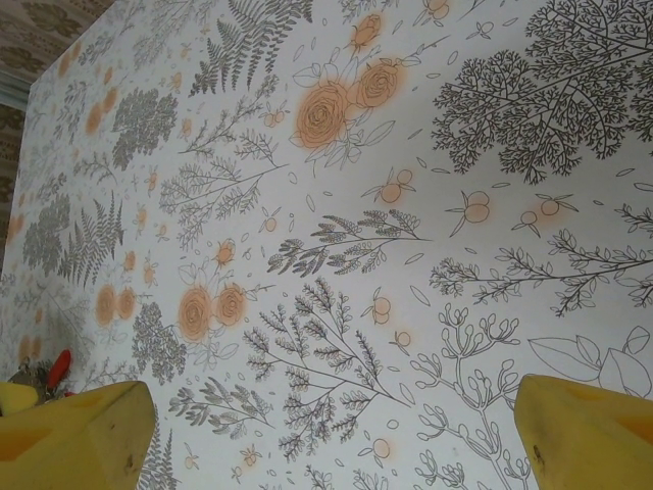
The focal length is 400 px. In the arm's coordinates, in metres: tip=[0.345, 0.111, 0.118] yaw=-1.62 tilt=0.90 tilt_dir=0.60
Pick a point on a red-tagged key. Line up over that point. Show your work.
Red-tagged key: at (59, 368)
Where the gripper would land: (477, 369)
Error right in the picture ≈ -0.436 m
Error up in the picture ≈ -0.010 m
Picture right, in the arm's axes = (cos(yaw), sin(yaw)) = (cos(-1.62), sin(-1.62)) = (-0.049, -0.999)
Picture up, in the arm's axes = (-sin(yaw), cos(yaw)) = (0.999, -0.049)
Move = error right * picture right + error up * picture up = -0.436 * (-0.049, -0.999) + (-0.010) * (0.999, -0.049) = (0.011, 0.436) m
New position = tip + move = (0.345, 0.111) + (0.011, 0.436) = (0.356, 0.547) m
Distance to move = sqrt(0.011^2 + 0.436^2) = 0.436 m
Lined up already (within 0.02 m)? 0.436 >= 0.02, so no
